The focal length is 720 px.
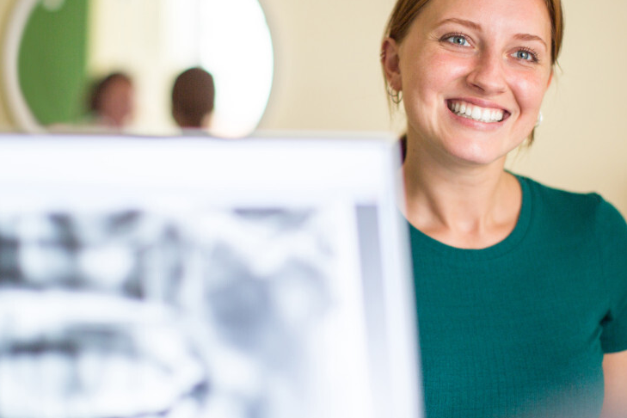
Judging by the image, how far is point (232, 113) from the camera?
262 centimetres

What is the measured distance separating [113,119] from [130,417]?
94.2 inches

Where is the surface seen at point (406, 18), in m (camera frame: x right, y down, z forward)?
(0.14, -0.29, 1.08)

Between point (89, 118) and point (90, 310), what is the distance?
2.40 metres

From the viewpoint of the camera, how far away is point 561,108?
2738 millimetres

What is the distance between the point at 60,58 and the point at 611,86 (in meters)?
2.08

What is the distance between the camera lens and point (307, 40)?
2.66 m

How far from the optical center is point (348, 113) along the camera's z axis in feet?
8.78

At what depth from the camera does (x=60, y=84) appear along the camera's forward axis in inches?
102

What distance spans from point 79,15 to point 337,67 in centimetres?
95

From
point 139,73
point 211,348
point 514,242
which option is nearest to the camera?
point 211,348

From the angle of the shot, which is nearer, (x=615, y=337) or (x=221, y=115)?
(x=615, y=337)

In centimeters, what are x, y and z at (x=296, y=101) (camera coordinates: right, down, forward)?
(-6, -40, 267)

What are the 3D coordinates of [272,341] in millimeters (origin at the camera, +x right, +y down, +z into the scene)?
(-20, 66, 367)

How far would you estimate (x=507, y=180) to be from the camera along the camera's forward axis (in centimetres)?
111

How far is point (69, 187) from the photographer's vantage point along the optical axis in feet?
1.22

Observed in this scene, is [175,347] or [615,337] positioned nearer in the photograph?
[175,347]

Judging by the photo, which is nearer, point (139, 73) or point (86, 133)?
point (86, 133)

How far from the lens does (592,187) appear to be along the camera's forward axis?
9.21 ft

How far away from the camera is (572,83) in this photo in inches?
108

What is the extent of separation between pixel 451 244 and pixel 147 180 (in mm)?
692

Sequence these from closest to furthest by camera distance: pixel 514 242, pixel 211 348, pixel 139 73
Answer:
pixel 211 348
pixel 514 242
pixel 139 73

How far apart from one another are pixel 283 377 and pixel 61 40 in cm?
248
